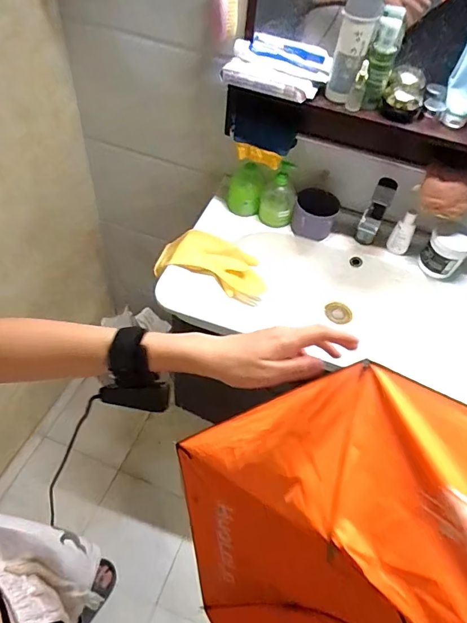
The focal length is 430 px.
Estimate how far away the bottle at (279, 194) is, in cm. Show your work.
Opposite edges: (285, 160), (271, 227)
True size ≈ 16.9 cm
Apparent size = √((285 − 271)² + (227 − 160)²) = 68 px
Depth = focal length × true size / apparent size = 430 × 16.9 / 68 = 106.9 cm
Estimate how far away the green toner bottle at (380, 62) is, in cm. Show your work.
Opposite edges: (394, 16), (364, 109)
True size ≈ 19.5 cm
Apparent size = √((394 − 364)² + (109 − 16)²) = 98 px
Depth = focal length × true size / apparent size = 430 × 19.5 / 98 = 85.6 cm
